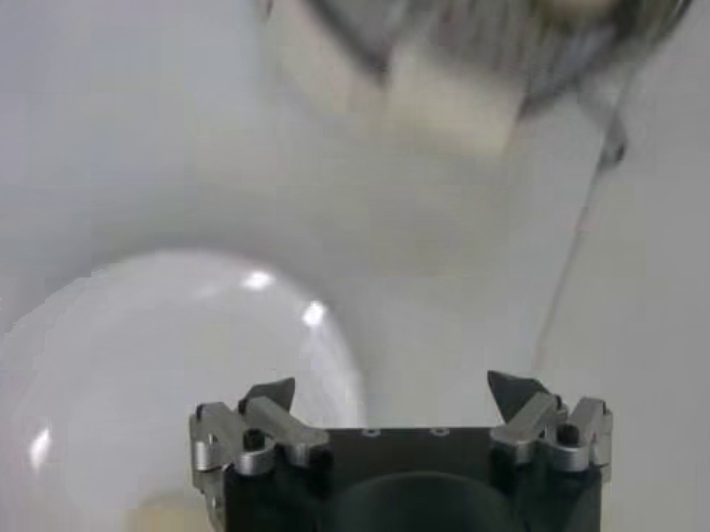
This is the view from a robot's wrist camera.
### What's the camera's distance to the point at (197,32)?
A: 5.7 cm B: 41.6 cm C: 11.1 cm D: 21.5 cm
B: 41.6 cm

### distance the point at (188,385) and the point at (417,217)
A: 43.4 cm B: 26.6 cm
B: 26.6 cm

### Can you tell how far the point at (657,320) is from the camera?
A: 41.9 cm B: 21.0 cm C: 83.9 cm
A: 41.9 cm

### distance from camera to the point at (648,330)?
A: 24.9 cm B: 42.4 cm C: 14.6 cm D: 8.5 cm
B: 42.4 cm

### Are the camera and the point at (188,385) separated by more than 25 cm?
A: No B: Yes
B: Yes

